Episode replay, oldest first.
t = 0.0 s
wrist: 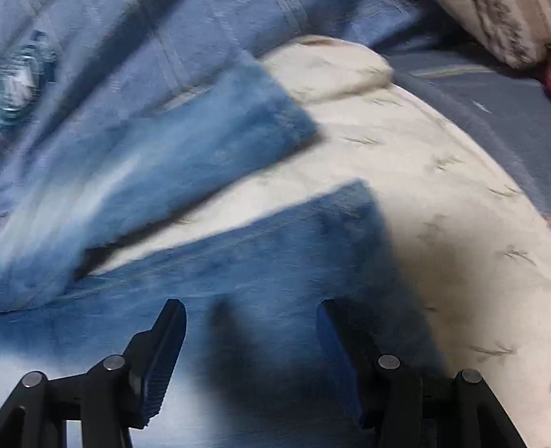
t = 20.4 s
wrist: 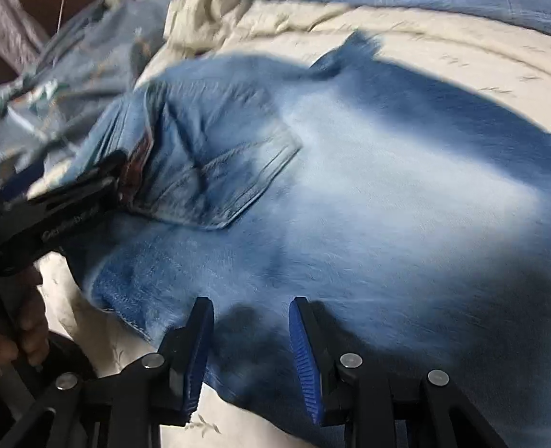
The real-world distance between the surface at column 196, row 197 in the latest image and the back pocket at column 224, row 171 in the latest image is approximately 0.9 in.
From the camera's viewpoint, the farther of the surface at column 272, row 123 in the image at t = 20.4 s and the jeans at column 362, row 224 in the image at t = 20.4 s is the surface at column 272, row 123 in the image at t = 20.4 s.
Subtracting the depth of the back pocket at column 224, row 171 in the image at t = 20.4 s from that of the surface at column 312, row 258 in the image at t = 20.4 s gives -1.4 in.
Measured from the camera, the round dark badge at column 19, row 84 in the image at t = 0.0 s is 10.5 in away.
